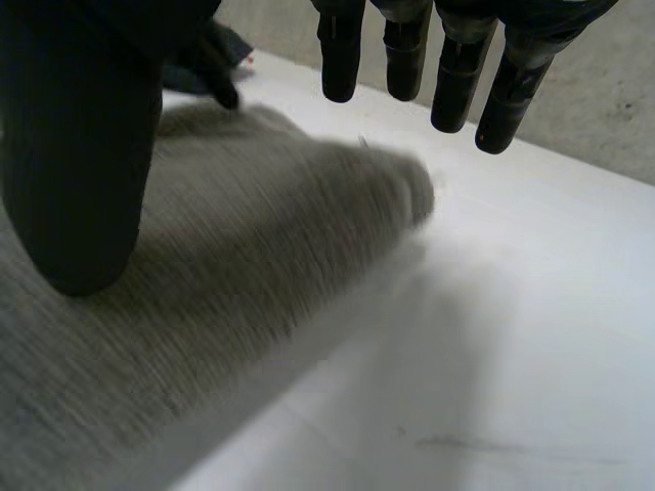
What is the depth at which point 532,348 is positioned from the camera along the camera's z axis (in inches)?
7.79

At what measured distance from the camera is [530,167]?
45.8 cm

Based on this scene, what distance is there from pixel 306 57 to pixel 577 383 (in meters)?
0.71

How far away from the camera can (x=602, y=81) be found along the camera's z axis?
0.49m

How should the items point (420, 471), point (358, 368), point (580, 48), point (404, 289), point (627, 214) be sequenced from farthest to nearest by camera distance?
point (580, 48) → point (627, 214) → point (404, 289) → point (358, 368) → point (420, 471)

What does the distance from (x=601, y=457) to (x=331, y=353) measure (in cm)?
11.1

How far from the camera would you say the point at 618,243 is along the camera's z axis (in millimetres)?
318

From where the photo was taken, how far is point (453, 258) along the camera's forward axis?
0.837 ft

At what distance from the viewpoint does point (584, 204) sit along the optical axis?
0.38 metres

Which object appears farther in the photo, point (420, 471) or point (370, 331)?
point (370, 331)

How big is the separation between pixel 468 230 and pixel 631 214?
0.21m

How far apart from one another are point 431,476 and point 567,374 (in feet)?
0.31

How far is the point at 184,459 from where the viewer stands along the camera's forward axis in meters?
0.13

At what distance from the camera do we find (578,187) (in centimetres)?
42.7

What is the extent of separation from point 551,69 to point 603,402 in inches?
18.96

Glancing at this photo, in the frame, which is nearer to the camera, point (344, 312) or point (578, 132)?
point (344, 312)

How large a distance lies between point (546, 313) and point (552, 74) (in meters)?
0.43

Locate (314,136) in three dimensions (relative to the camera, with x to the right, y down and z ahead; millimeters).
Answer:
(-9, -106, 405)

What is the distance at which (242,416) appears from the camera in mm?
143

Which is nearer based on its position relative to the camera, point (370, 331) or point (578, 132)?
point (370, 331)

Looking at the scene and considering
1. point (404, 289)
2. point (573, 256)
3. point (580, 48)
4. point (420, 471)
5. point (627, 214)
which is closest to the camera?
point (420, 471)

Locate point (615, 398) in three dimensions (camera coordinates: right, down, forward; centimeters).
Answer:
(13.1, 7.0, 17.9)

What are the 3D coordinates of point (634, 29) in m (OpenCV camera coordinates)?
(0.353, -0.243, 0.456)
